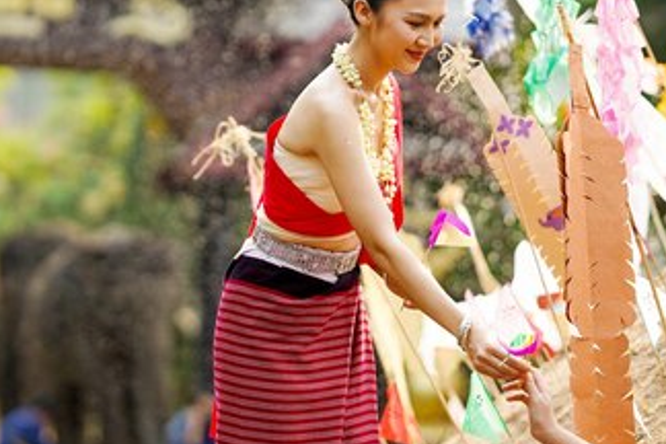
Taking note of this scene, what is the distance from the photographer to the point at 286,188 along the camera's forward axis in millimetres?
5354

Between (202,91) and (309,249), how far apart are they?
15.6 m

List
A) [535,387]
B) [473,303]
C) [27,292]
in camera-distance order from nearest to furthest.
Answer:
[535,387] → [473,303] → [27,292]

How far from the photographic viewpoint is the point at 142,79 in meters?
21.1

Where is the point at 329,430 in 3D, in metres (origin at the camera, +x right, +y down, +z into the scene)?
(-0.01, 0.36, 5.37)

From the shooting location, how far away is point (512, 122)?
6.80 metres

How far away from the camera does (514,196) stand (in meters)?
6.91

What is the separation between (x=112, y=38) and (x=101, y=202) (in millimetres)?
24621

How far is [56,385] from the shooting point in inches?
1064

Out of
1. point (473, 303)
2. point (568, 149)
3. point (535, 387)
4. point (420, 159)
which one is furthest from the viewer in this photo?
point (420, 159)

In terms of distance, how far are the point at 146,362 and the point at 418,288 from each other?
21.1 metres

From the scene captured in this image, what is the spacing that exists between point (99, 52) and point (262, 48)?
1095mm

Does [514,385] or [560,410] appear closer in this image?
[514,385]

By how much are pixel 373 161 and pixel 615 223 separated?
1.95 ft

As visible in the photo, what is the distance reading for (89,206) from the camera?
4557 cm

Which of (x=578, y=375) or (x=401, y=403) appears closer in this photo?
(x=578, y=375)

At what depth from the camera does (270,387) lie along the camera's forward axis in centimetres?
532

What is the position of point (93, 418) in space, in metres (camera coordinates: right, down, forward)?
(-2.07, 1.69, 26.59)

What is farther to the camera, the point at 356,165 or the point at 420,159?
the point at 420,159

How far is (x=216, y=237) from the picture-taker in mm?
21586

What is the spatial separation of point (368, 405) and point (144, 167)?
34.1 metres

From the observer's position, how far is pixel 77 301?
2675cm

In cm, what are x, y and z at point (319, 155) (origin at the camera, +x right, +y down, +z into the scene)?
(-2, -11, 524)
